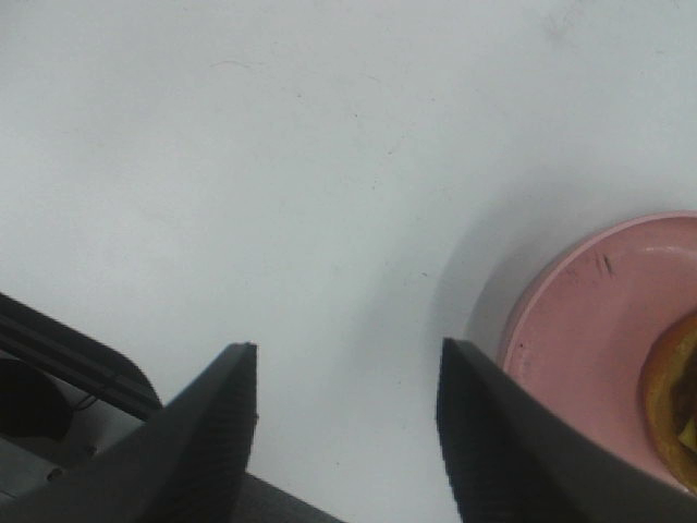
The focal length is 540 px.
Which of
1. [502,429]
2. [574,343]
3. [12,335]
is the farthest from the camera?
[574,343]

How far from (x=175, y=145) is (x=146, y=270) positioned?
0.069 m

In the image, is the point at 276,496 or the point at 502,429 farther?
the point at 276,496

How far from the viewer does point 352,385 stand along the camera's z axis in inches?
11.84

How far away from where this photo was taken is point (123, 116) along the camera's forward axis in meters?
0.291

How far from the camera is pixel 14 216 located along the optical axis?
0.925 ft

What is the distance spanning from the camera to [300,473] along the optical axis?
11.62 inches

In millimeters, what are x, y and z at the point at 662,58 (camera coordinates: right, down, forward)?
(191, -111, 335)

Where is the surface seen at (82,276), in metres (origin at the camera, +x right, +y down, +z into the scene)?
(-0.139, 0.019, 0.285)

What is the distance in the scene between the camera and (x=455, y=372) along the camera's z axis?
10.6 centimetres

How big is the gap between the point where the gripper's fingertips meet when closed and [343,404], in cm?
18.9

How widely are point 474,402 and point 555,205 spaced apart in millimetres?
251

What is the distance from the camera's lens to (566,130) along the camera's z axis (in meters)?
0.324

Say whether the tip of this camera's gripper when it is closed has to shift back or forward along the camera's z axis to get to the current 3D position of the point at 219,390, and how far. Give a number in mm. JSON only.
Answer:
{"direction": "back", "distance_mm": 28}

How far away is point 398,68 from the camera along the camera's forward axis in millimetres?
312

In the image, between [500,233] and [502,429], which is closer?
[502,429]

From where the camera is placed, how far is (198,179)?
0.967 feet

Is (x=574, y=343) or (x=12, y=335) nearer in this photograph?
(x=12, y=335)

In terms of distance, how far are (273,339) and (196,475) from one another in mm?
223

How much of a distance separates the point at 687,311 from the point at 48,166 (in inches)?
14.40

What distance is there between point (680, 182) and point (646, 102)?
0.171ft

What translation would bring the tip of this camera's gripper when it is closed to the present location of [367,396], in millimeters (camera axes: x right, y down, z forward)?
(10, 55, 181)

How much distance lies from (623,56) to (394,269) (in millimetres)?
191

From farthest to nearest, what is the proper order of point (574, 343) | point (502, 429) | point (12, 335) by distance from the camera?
1. point (574, 343)
2. point (12, 335)
3. point (502, 429)

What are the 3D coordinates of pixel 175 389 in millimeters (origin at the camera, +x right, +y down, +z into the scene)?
(-91, 79, 289)

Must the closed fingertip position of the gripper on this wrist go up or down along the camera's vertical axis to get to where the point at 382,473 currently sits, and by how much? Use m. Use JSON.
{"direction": "down", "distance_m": 0.097}

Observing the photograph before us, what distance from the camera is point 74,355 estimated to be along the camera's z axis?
0.286 meters
